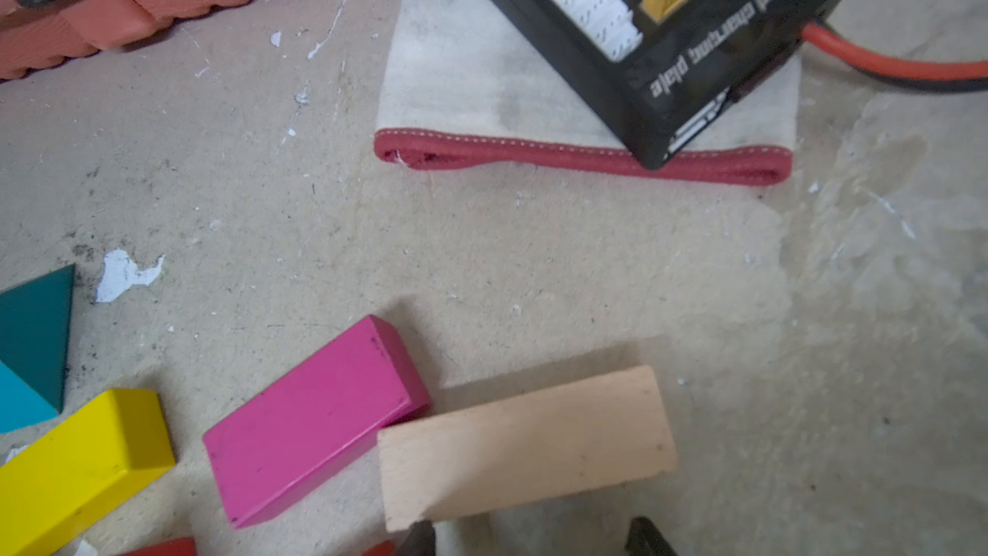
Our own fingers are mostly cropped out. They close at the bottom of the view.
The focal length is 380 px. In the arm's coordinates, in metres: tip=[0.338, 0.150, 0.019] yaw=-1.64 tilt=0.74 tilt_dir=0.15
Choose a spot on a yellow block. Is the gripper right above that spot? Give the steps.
Yellow block: pixel (105, 452)
Spot straight below the gripper: (532, 533)
Error right in the picture ≈ -0.131 m
Error up in the picture ≈ 0.020 m
Picture right, in the arm's axes = (cos(yaw), sin(yaw)) = (cos(-1.64), sin(-1.64)) = (-0.069, -0.998)
Picture up, in the arm's axes = (-sin(yaw), cos(yaw)) = (0.998, -0.069)
Move = error right × picture right + error up × picture up = -0.131 × (-0.069, -0.998) + 0.020 × (0.998, -0.069) = (0.029, 0.129) m
New position = tip + move = (0.338, 0.150) + (0.029, 0.129) = (0.367, 0.279) m
Distance to move = √(0.029² + 0.129²) = 0.132 m
Lined up (within 0.02 m)? 0.132 ≥ 0.02, so no
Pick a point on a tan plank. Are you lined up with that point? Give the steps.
Tan plank: pixel (580, 436)
Spot straight below the gripper: (532, 533)
Error right in the picture ≈ 0.015 m
Error up in the picture ≈ 0.024 m
Picture right, in the arm's axes = (cos(yaw), sin(yaw)) = (cos(-1.64), sin(-1.64)) = (-0.069, -0.998)
Picture up, in the arm's axes = (-sin(yaw), cos(yaw)) = (0.998, -0.069)
Move = error right × picture right + error up × picture up = 0.015 × (-0.069, -0.998) + 0.024 × (0.998, -0.069) = (0.023, -0.017) m
New position = tip + move = (0.338, 0.150) + (0.023, -0.017) = (0.361, 0.133) m
Distance to move = √(0.023² + (-0.017)²) = 0.029 m
Lined up (within 0.02 m)? 0.029 ≥ 0.02, so no
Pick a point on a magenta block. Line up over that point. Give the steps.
Magenta block: pixel (293, 436)
Spot straight below the gripper: (532, 533)
Error right in the picture ≈ -0.063 m
Error up in the picture ≈ 0.025 m
Picture right, in the arm's axes = (cos(yaw), sin(yaw)) = (cos(-1.64), sin(-1.64)) = (-0.069, -0.998)
Picture up, in the arm's axes = (-sin(yaw), cos(yaw)) = (0.998, -0.069)
Move = error right × picture right + error up × picture up = -0.063 × (-0.069, -0.998) + 0.025 × (0.998, -0.069) = (0.029, 0.061) m
New position = tip + move = (0.338, 0.150) + (0.029, 0.061) = (0.367, 0.211) m
Distance to move = √(0.029² + 0.061²) = 0.068 m
Already lined up (within 0.02 m)? 0.068 ≥ 0.02, so no
